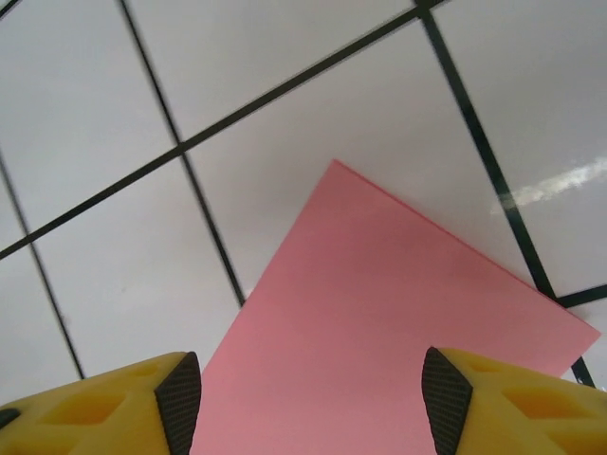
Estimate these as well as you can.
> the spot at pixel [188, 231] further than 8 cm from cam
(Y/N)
Y.
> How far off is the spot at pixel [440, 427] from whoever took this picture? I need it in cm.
8.4 cm.
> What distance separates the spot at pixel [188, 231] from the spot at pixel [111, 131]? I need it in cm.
5.7 cm.
